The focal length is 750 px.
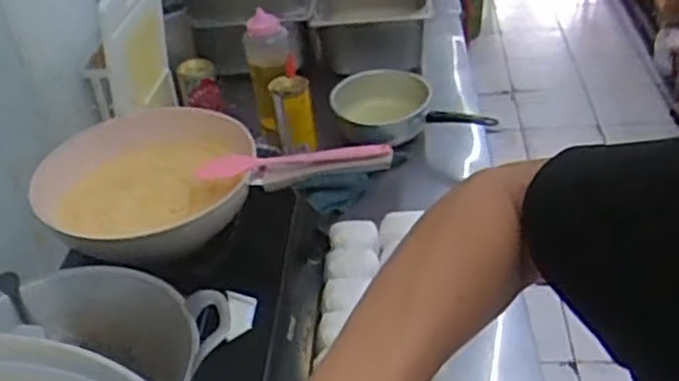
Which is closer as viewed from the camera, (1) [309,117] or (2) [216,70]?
(1) [309,117]

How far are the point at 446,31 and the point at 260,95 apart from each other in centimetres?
54.2

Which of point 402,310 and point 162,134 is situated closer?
point 402,310

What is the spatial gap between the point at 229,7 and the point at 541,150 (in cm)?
106.8

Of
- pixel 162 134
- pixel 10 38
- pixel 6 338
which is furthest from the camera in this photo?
pixel 10 38

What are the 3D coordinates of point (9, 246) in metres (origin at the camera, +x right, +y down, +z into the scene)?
(-0.539, 0.092, 1.235)

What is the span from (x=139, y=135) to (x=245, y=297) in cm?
29.3

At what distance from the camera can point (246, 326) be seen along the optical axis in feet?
3.090

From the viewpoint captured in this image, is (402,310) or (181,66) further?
(181,66)

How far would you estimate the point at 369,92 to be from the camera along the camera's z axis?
1392 millimetres

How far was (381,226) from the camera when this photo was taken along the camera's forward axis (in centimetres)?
114.0

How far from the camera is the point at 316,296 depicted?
104.8cm

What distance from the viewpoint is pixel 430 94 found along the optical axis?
138.0cm

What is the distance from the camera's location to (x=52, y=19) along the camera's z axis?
1.271 meters

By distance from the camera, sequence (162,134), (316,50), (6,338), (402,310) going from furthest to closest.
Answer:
(316,50), (162,134), (6,338), (402,310)

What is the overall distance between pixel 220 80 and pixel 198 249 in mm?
610

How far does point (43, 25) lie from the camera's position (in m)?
1.250

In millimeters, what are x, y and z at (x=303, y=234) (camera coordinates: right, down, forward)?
(-52, 63, 1066)

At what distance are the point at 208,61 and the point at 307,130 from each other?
0.266 metres

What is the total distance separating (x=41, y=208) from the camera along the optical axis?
37.51 inches

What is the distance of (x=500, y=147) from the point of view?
1873 millimetres

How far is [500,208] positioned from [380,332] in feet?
0.377

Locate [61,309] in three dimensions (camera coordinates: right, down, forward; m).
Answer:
(-0.318, 0.136, 0.863)
